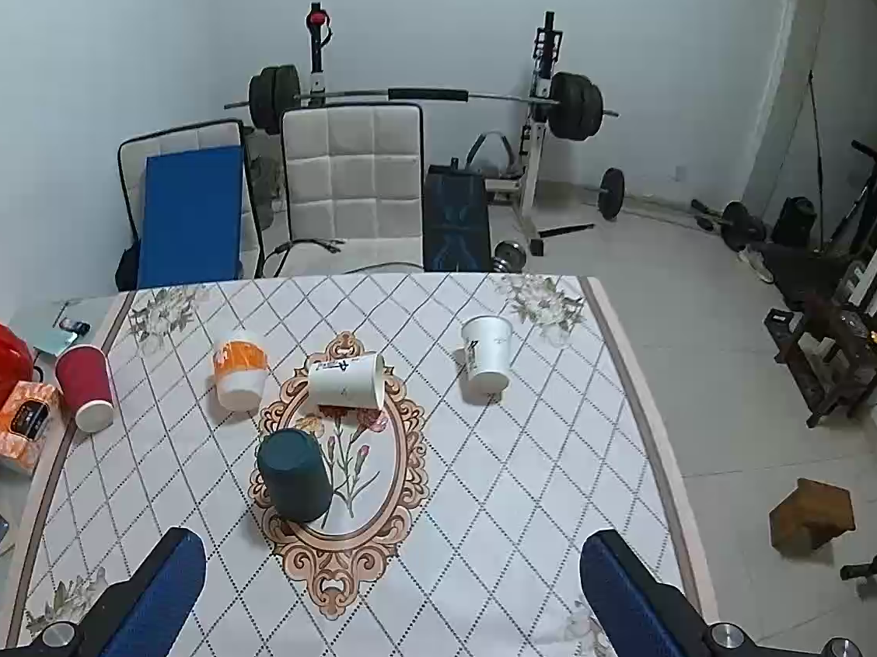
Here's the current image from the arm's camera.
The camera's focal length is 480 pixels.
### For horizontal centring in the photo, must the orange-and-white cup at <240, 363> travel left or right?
right

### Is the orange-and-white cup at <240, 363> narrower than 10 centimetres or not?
yes

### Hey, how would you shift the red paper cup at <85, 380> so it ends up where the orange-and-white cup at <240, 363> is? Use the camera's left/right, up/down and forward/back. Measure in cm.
right by 24.2 centimetres; up by 1.9 centimetres; forward by 1.0 centimetres

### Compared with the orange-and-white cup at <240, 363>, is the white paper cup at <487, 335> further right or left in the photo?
right

